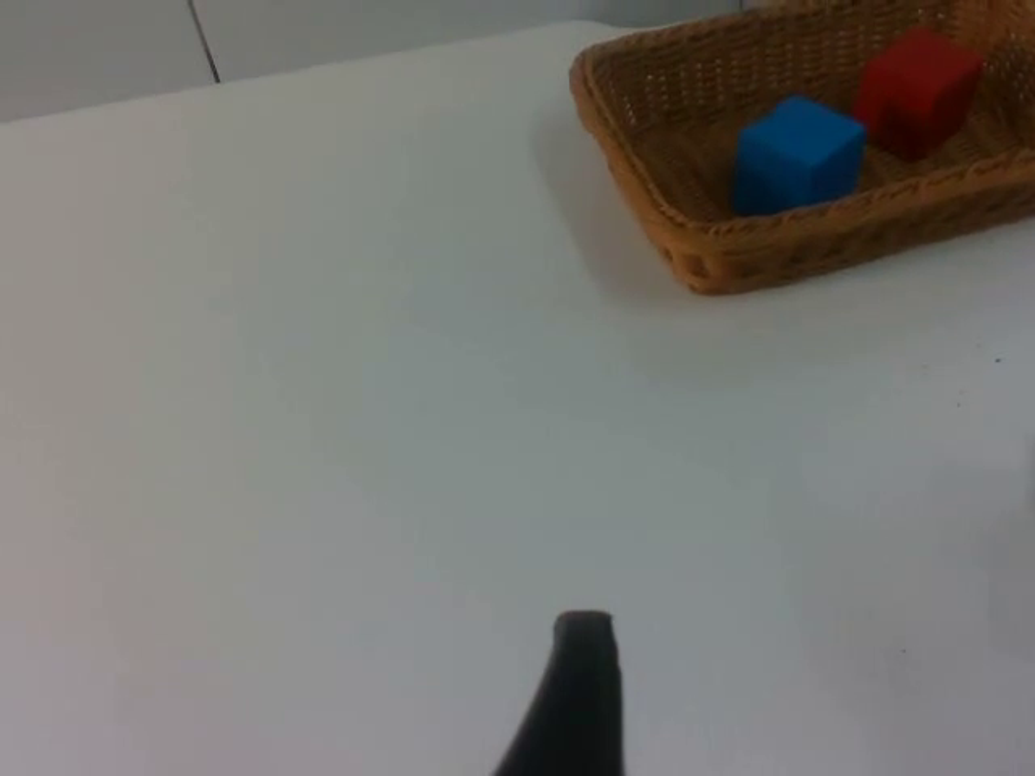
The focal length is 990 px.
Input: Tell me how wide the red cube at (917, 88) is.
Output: I'd estimate 68 mm.
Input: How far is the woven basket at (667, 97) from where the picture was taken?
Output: Around 618 mm.
